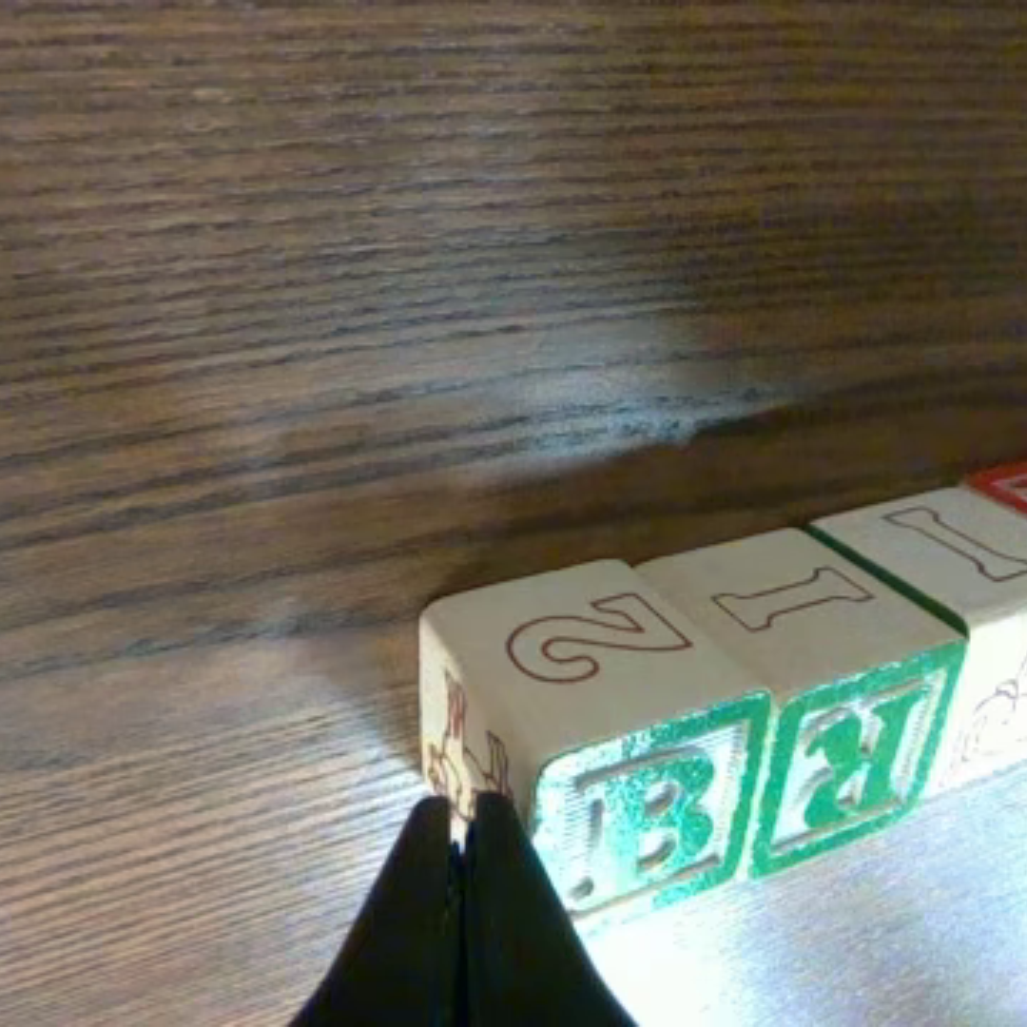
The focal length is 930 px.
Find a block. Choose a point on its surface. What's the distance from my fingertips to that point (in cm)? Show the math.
Where the fingertips would meet: pixel (461, 842), depth ≈ 9.5 cm
Block: pixel (851, 657), depth ≈ 10.6 cm
Forward = object depth - fingertip depth = 10.6 - 9.5 = 1.1 cm
Right of the fingertips ≈ 4.5 cm
Down from the fingertips ≈ -1.7 cm
Straight-line distance = √(forward² + right² + down²) = √(1.1² + 4.5² + (-1.7)²) = 4.9 cm
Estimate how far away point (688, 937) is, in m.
0.17
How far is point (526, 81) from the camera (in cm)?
9.2
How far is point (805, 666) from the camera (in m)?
0.10
